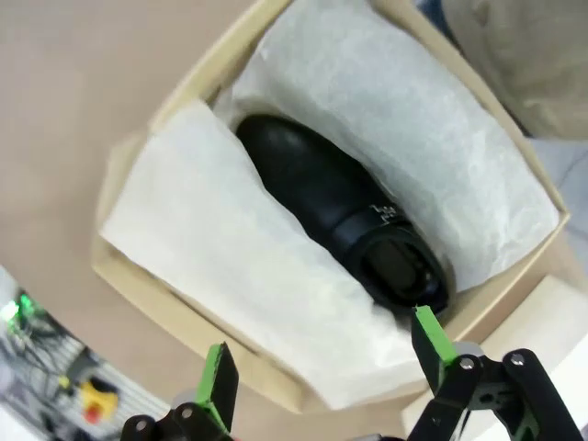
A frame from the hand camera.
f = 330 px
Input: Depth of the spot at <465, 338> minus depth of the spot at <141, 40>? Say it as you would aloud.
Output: Thirteen centimetres
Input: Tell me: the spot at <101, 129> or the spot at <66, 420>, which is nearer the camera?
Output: The spot at <101, 129>
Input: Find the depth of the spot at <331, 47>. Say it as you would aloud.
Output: Twenty-one centimetres
